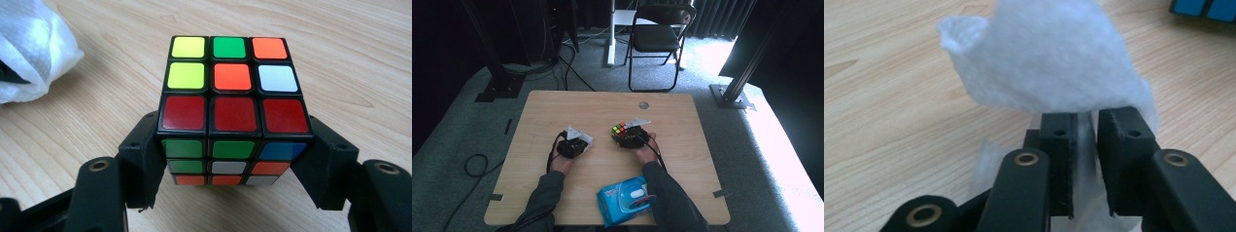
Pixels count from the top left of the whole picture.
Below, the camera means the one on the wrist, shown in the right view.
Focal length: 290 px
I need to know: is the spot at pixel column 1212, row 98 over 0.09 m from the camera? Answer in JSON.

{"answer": true}

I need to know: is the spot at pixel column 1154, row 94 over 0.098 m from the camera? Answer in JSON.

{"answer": true}

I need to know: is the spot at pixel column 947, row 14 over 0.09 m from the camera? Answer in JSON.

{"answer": true}

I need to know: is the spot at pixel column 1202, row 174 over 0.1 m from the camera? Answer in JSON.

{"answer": false}

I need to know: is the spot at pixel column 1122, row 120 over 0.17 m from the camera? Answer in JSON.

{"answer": false}

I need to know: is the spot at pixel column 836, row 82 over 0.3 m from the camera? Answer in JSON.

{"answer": false}

